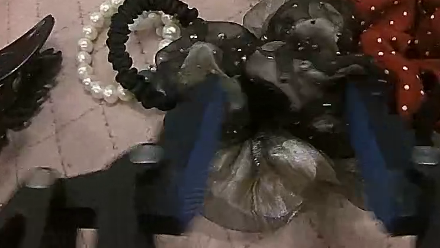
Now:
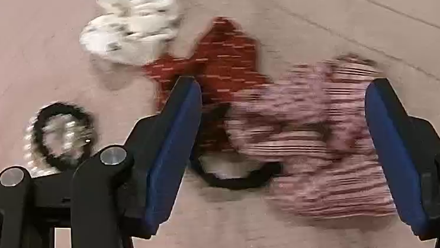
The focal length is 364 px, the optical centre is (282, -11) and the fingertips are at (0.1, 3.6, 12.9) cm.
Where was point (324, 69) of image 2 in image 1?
out of view
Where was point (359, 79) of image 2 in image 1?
out of view
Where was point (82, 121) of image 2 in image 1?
[186, 30]
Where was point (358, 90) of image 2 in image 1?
out of view
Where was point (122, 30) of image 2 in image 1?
out of view
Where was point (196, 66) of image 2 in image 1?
[421, 1]
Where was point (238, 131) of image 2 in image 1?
out of view
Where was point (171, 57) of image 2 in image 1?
out of view
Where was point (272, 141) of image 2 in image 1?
out of view
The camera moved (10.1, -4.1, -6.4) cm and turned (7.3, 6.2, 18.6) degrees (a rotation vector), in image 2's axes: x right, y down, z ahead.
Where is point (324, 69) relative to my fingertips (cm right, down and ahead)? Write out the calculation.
Same point in image 1: out of view, so can't triangulate
Depth ≈ 17.0 cm
Right of the camera = (x - centre x) * depth / focal length = (324 - 282) * 17.0 / 364 = 2.0 cm
Down from the camera = (y - centre y) * depth / focal length = (69 - (-11)) * 17.0 / 364 = 3.7 cm
From the fingertips = (right, down, depth) - fingertips = (2.0, 3.7, 17.0) - (0.1, 3.6, 12.9) = (1.9, 0.1, 4.1) cm
Is that point where the fingertips would close? no
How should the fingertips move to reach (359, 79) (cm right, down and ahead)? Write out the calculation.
Same point in image 1: out of view, so can't triangulate
Depth ≈ 16.8 cm
Right of the camera ≈ 3.7 cm
Down from the camera ≈ 4.3 cm
From the fingertips = (right, down, depth) - fingertips = (3.7, 4.3, 16.8) - (0.1, 3.6, 12.9) = (3.6, 0.7, 3.9) cm
Is that point where the fingertips would close? no
